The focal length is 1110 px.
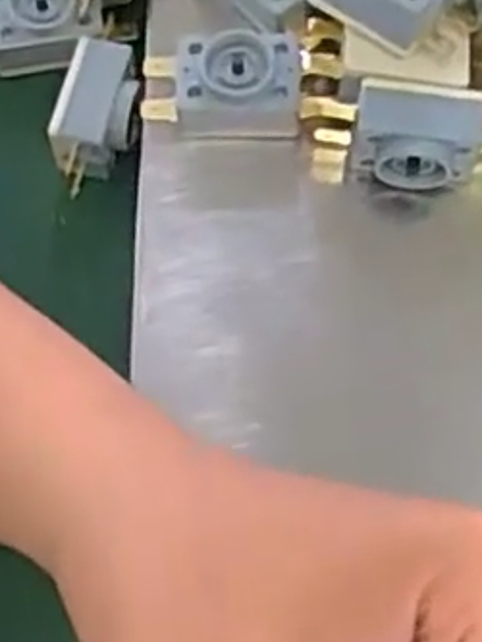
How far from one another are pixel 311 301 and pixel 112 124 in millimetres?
85

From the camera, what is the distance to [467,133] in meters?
0.31

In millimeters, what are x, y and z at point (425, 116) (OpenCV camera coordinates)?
(53, -59, 315)

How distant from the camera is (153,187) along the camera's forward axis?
336 millimetres

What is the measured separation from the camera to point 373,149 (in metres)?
0.32

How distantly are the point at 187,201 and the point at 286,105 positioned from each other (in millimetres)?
41

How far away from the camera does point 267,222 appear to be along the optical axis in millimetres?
330

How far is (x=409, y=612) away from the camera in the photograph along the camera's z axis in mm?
208

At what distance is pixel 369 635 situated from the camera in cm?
20.9

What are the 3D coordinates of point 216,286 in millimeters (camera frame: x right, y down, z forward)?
(-7, -10, 323)

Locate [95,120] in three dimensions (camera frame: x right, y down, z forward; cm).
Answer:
(-4.5, -6.2, 34.0)

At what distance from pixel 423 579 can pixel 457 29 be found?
0.579 feet

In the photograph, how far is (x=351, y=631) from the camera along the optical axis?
20.9 cm

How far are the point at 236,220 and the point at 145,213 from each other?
0.03 meters

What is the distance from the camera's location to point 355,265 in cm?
32.9

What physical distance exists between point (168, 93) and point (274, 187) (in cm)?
4.5

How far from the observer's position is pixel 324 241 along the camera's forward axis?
1.083ft

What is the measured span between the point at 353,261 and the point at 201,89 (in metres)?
0.07
